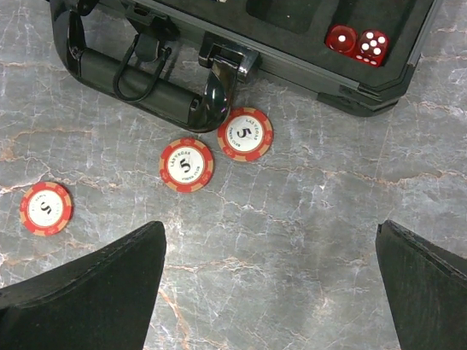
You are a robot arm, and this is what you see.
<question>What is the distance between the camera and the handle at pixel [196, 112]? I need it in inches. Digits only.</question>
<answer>9.8</answer>
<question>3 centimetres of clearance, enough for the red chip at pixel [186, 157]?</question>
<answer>No</answer>
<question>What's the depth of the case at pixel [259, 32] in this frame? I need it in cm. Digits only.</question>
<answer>22.0</answer>
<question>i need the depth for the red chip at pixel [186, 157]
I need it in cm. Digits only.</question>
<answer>26.7</answer>
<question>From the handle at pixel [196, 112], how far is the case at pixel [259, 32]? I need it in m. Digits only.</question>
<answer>0.067</answer>
